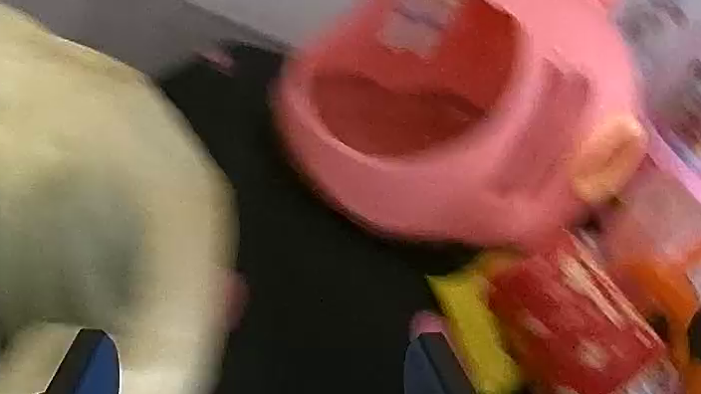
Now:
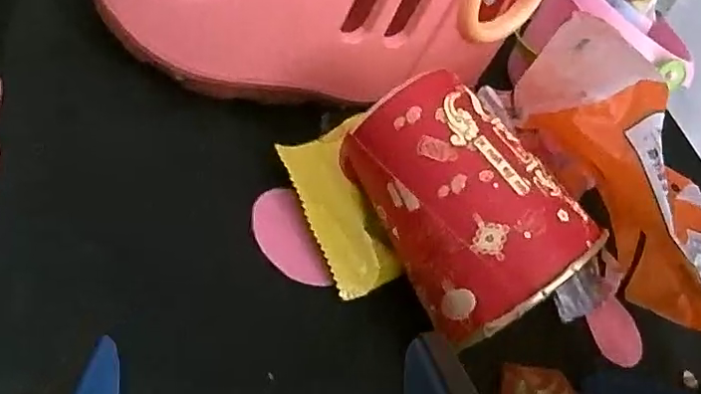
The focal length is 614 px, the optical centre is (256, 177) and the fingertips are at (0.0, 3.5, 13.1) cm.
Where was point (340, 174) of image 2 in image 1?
[482, 306]
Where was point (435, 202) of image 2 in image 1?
[554, 329]
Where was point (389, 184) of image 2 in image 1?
[523, 316]
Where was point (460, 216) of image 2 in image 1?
[570, 338]
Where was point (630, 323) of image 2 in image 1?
out of view
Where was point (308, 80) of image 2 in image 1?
[462, 232]
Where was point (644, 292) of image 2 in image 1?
out of view
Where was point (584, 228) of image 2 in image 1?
[655, 346]
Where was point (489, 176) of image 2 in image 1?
[591, 309]
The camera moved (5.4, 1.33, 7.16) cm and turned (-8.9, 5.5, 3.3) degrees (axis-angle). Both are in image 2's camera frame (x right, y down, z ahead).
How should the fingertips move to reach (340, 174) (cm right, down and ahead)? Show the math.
Match in image 1: (482, 306)
Lens distortion: too large to triangulate
Estimated depth ≈ 22.8 cm
Right of the camera = (x − centre x) × depth / focal length = (340 − 256) × 22.8 / 614 = 3.1 cm
Down from the camera = (y − centre y) × depth / focal length = (174 − 177) × 22.8 / 614 = -0.1 cm
Offset = (right, down, depth) − fingertips = (3.1, -0.1, 22.8) − (0.0, 3.5, 13.1) = (3.1, -3.6, 9.7) cm
Is that point where the fingertips would close? no
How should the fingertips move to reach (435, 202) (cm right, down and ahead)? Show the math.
Match in image 1: (554, 329)
Lens distortion: too large to triangulate
Estimated depth ≈ 19.0 cm
Right of the camera ≈ 5.7 cm
Down from the camera ≈ 0.8 cm
Offset = (right, down, depth) − fingertips = (5.7, 0.8, 19.0) − (0.0, 3.5, 13.1) = (5.7, -2.7, 5.9) cm
Is that point where the fingertips would close? no
